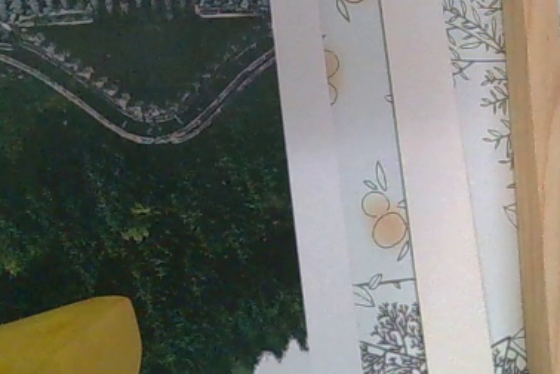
<question>Alignment to the white strip near column 332, row 342, two components please: lateral and vertical. Roughly is fine.</question>
<answer>Move the gripper 1 cm to the left and 8 cm down.</answer>
<question>How deep is the white strip near column 332, row 342 relative to the fingertips, in the gripper's pointing direction? Roughly is fine.</question>
<answer>6 cm along the approach axis.</answer>
